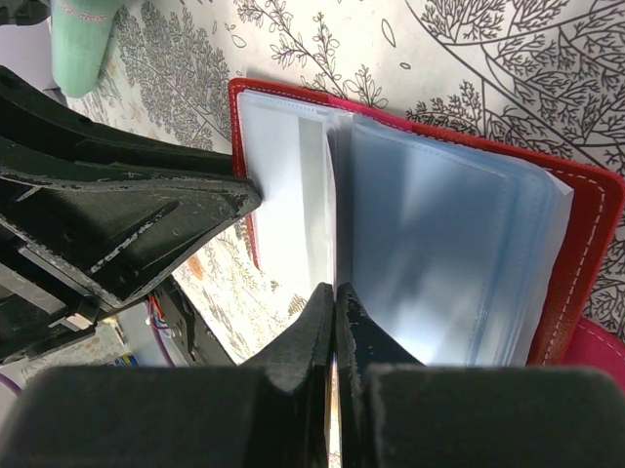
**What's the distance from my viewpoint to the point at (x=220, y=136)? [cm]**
approx. 23.6 cm

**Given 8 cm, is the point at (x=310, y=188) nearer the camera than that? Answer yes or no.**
no

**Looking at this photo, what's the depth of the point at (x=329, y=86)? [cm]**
approx. 15.5 cm

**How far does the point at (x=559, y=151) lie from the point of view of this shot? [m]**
approx. 0.100 m

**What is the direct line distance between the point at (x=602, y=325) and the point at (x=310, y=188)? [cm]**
approx. 10.8 cm

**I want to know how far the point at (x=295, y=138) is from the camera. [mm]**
approx. 164 mm

